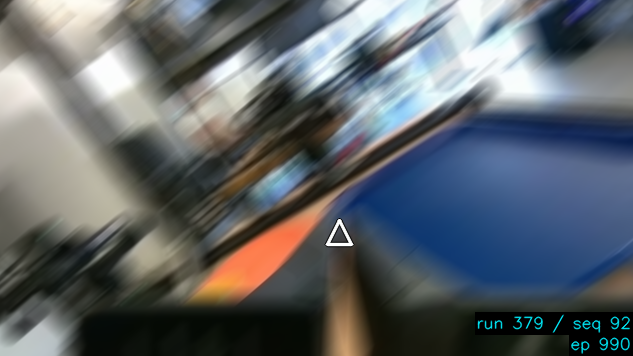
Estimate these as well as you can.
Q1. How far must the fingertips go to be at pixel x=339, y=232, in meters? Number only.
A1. 0.018

